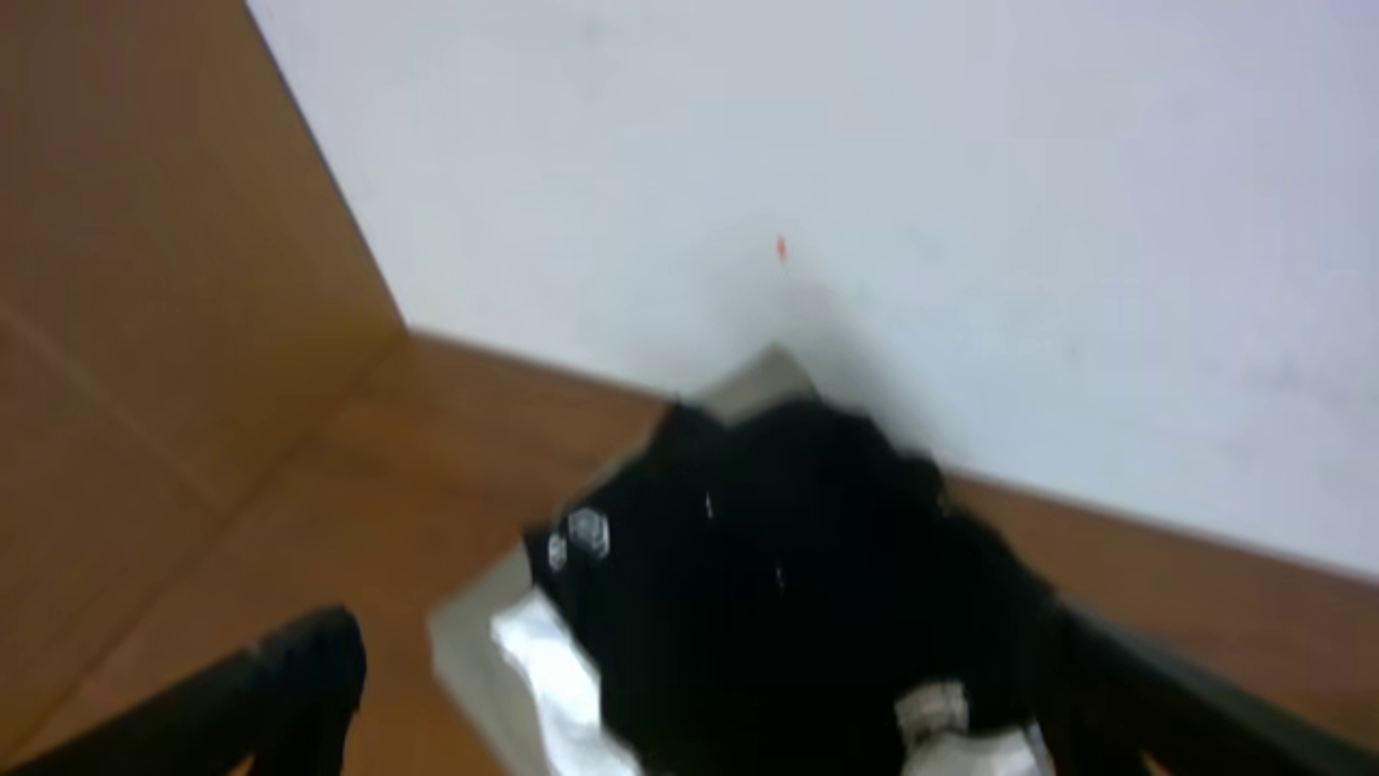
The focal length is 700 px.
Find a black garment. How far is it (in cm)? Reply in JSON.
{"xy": [791, 591], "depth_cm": 31.1}
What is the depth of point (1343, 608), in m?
0.434
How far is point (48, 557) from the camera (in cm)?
40.5
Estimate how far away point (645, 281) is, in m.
0.493
